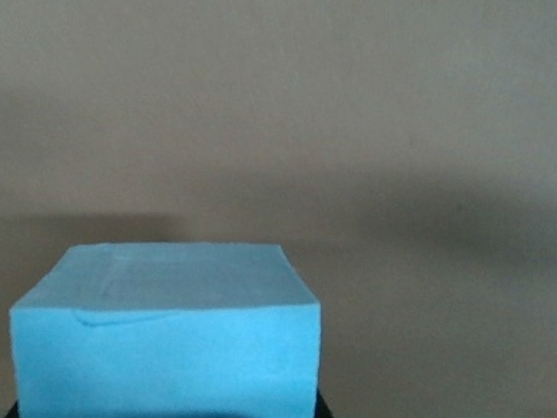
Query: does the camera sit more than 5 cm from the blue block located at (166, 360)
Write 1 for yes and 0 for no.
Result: 1
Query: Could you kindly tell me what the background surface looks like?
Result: It is a plain, dull greyish-brown surface with some soft, darker shadows on it.
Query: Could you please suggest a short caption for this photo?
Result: A light blue block in front of a plain greyish-brown surface.
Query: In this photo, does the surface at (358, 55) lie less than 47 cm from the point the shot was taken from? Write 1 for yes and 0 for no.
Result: 1
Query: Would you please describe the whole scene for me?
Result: A light blue, box-shaped object sits at the lower left, with its top and front faces visible and small dark parts showing at its bottom corners. The rest of the view is a plain greyish-brown surface with soft, blurry shadows across it.
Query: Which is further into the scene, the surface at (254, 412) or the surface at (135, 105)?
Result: the surface at (135, 105)
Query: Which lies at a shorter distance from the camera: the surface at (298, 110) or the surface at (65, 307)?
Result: the surface at (65, 307)
